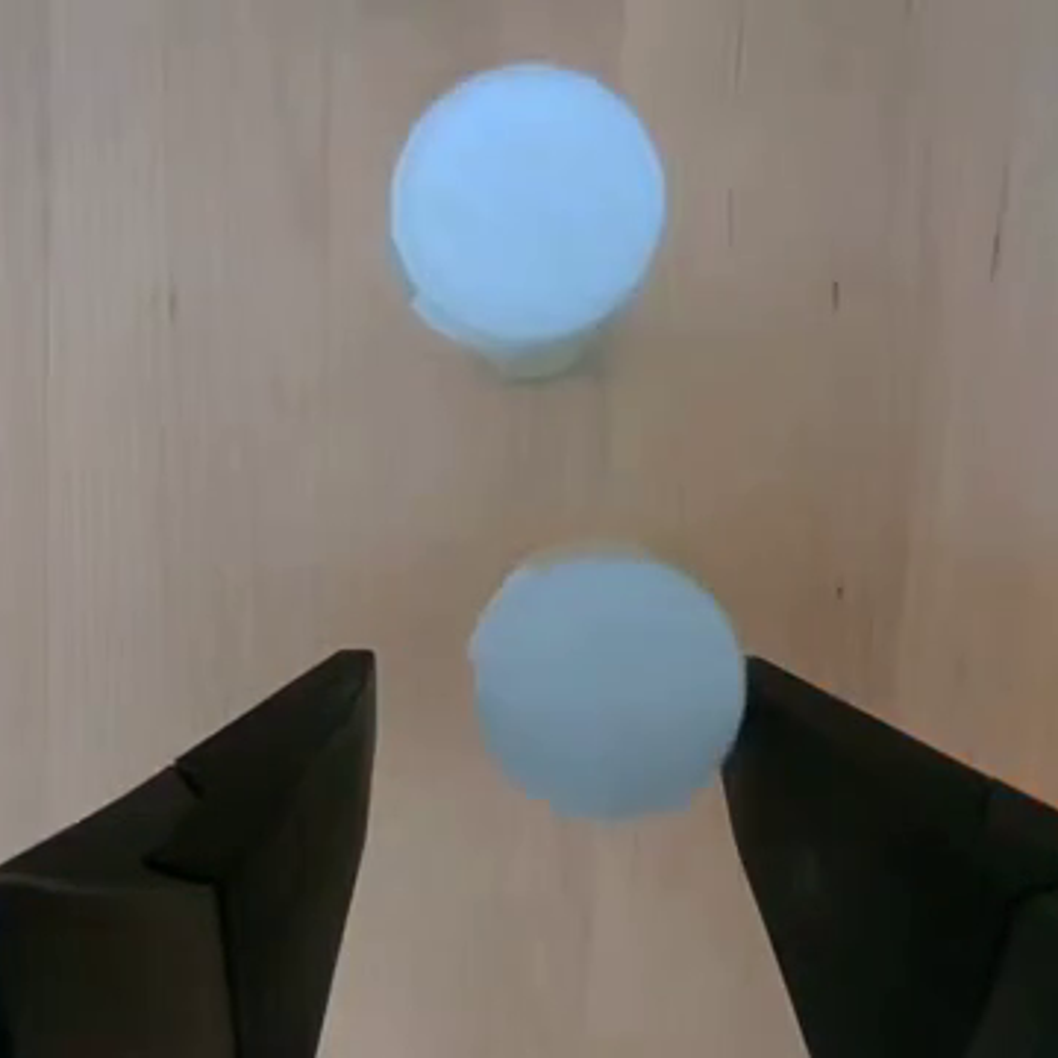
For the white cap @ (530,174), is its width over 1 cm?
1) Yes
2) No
1

